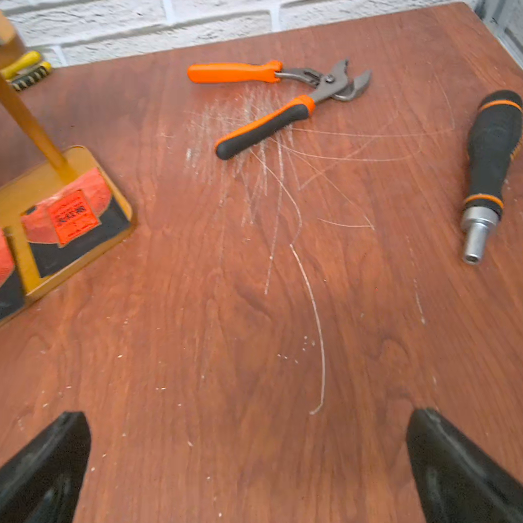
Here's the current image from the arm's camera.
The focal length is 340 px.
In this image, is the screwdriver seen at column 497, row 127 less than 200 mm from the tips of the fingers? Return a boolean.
false

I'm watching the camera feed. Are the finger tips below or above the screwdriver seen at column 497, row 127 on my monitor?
below

